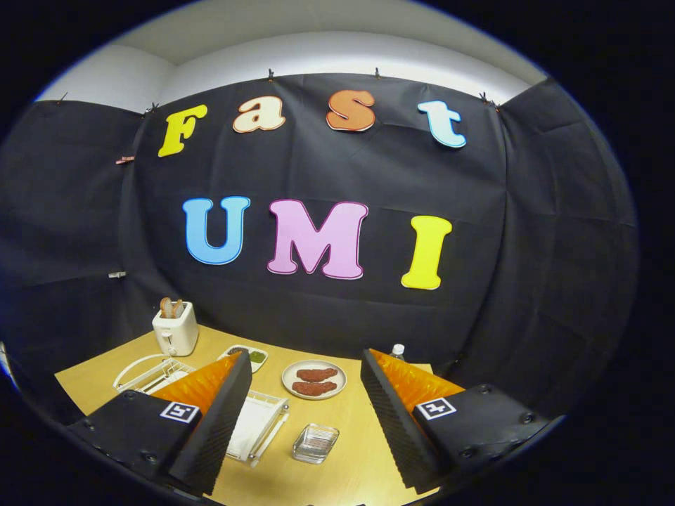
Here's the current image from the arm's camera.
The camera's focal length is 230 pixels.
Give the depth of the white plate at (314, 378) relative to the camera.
about 58.0 centimetres
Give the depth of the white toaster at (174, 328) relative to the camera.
about 54.7 centimetres
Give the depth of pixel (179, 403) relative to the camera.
about 5.5 centimetres
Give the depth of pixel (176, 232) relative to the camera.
about 81.8 centimetres
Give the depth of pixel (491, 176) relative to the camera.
about 72.6 centimetres
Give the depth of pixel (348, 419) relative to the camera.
about 42.5 centimetres
